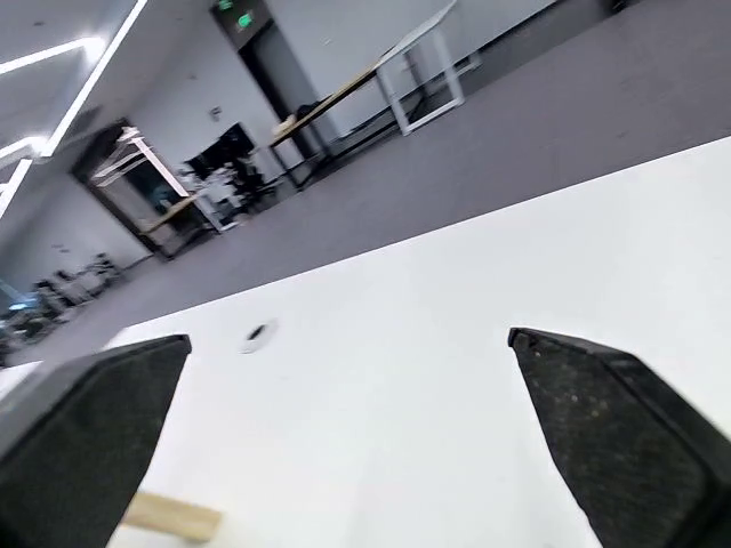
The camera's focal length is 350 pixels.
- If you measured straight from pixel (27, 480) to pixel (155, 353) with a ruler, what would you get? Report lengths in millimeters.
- 36 millimeters
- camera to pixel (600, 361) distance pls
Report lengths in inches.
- 2.6 inches
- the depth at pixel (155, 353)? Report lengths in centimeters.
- 8.1 centimeters
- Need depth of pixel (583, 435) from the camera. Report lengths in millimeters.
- 69 millimeters
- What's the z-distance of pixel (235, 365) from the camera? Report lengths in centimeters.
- 44.5 centimeters
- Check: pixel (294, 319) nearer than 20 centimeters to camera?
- Nope
